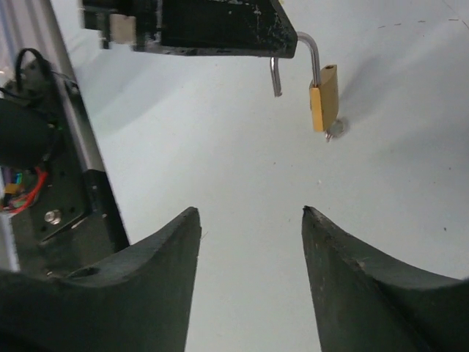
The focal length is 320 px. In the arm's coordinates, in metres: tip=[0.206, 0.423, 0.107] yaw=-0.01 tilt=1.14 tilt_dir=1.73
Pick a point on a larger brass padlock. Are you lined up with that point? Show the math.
Larger brass padlock: at (323, 84)
Going straight down, the gripper lands at: (294, 226)
Error right in the picture ≈ 0.032 m
Error up in the picture ≈ 0.080 m
Picture right, in the arm's axes = (cos(yaw), sin(yaw)) = (cos(-0.01), sin(-0.01)) = (1.000, -0.010)
Picture up, in the arm's axes = (-sin(yaw), cos(yaw)) = (0.010, 1.000)
Move = error right × picture right + error up × picture up = 0.032 × (1.000, -0.010) + 0.080 × (0.010, 1.000) = (0.033, 0.080) m
Target = tip + move = (0.206, 0.423) + (0.033, 0.080) = (0.239, 0.503) m
Length of the move = √(0.033² + 0.080²) = 0.087 m
Lined up (within 0.02 m)? 0.087 ≥ 0.02, so no
